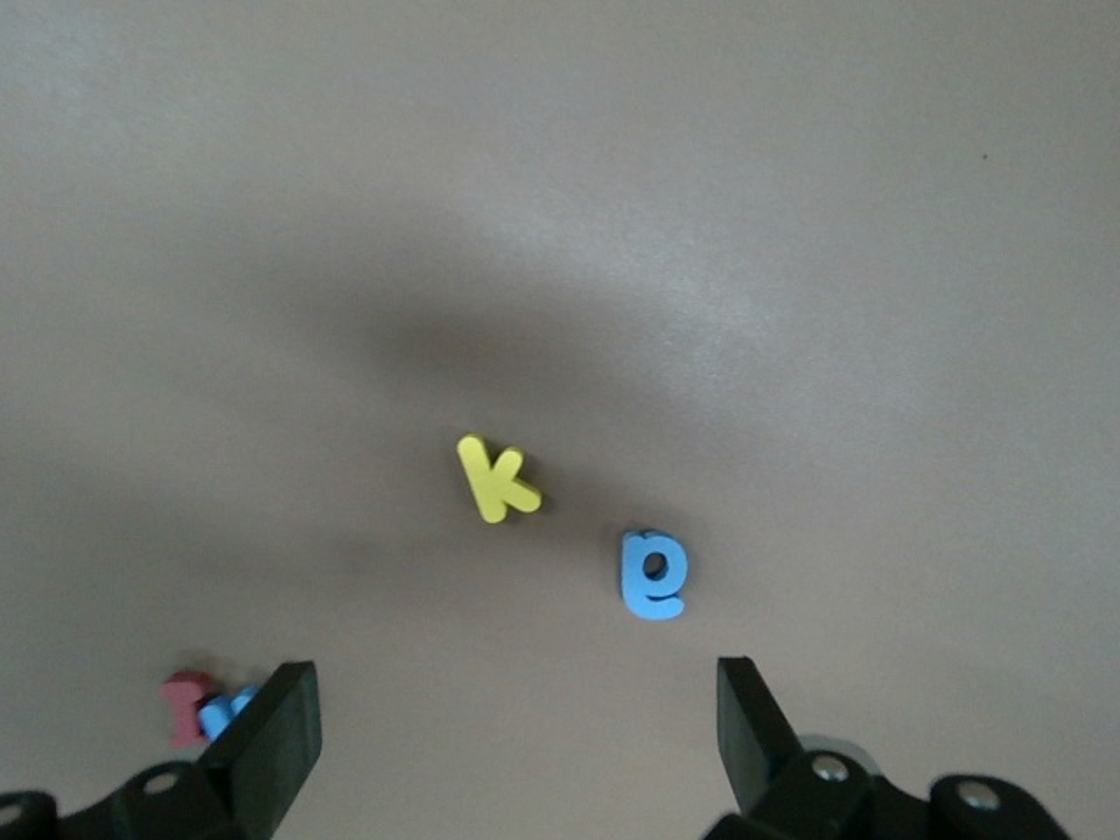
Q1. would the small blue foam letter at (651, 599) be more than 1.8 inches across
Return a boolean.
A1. False

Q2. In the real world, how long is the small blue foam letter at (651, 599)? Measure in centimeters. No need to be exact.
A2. I'd put the small blue foam letter at (651, 599) at 3 centimeters.

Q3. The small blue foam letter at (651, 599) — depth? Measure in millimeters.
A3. The small blue foam letter at (651, 599) sits about 257 millimeters away.

